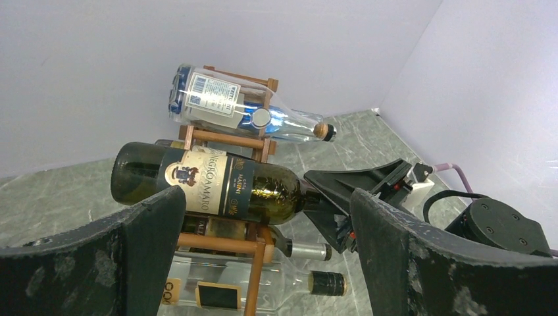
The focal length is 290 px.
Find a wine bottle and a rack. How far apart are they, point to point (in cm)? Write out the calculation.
Wine bottle: pixel (216, 100), depth ≈ 39.5 cm
Rack: pixel (258, 246), depth ≈ 28.6 cm
Gap in the image plane ≈ 18.3 cm
Depth gap = 39.5 - 28.6 = 10.9 cm
Straight-line distance = √(gap in the image plane² + depth gap²) = √(18.3² + 10.9²) = 21.3 cm
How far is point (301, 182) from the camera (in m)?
0.35
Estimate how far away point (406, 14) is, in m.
0.72
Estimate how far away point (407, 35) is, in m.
0.78
